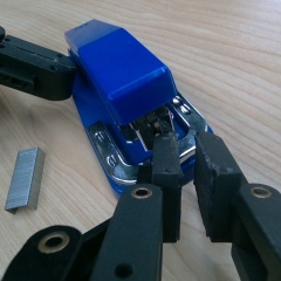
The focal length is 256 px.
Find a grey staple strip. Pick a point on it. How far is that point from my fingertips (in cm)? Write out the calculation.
Where the fingertips would meet: at (185, 154), depth: about 11.2 cm
Grey staple strip: at (26, 179), depth: about 13.4 cm
Ahead = object depth - fingertip depth = 13.4 - 11.2 = 2.2 cm
Right of the fingertips: about -8.3 cm
Down from the fingertips: about 1.4 cm
Distance = sqrt(ahead^2 + right^2 + down^2) = sqrt(2.2^2 + (-8.3)^2 + 1.4^2) = 8.7 cm
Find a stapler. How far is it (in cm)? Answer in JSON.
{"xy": [123, 75], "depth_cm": 8.6}
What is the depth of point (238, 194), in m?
0.069
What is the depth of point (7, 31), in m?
0.261
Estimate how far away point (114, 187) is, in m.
0.116
